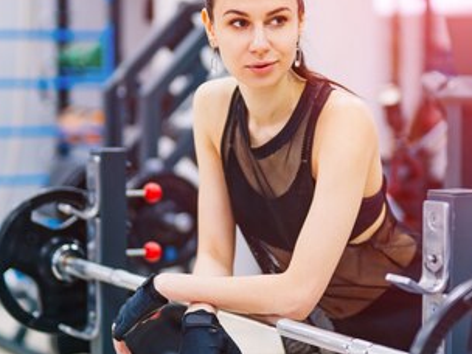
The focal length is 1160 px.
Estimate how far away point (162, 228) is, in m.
4.449
